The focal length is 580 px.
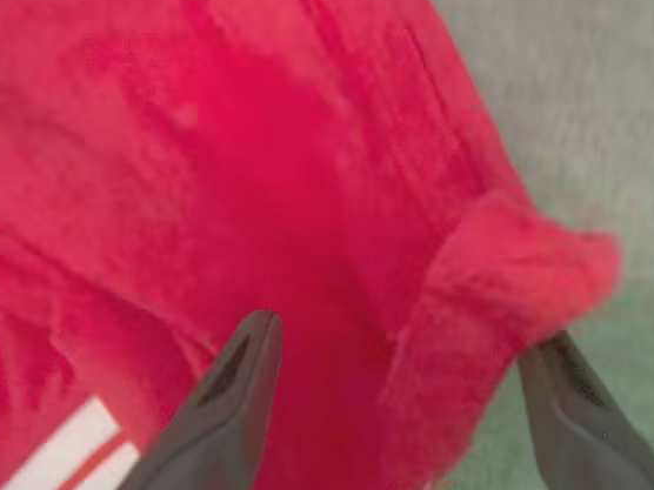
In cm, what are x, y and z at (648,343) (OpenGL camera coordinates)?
(7.6, -2.3, -13.0)

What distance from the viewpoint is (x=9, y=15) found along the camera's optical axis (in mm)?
165

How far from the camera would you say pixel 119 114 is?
0.525 feet

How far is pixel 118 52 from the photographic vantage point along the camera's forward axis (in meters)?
0.161

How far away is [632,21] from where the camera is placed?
135 millimetres

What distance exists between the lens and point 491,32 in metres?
0.141

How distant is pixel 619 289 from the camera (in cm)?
13.2

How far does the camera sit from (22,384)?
0.158m

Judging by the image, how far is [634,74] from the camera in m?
0.134

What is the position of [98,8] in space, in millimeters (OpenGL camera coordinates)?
(-62, 64, -162)

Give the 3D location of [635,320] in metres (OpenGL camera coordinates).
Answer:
(0.073, -0.018, -0.131)

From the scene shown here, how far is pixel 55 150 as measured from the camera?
0.160 m
